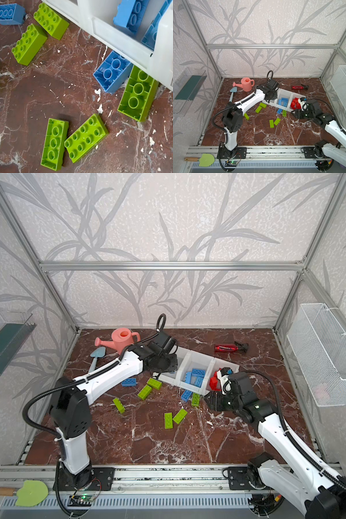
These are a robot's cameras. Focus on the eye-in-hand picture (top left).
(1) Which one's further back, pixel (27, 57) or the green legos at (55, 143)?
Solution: Pixel (27, 57).
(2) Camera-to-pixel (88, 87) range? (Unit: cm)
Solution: 28.6 cm.
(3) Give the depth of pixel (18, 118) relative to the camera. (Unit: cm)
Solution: 37.1 cm.
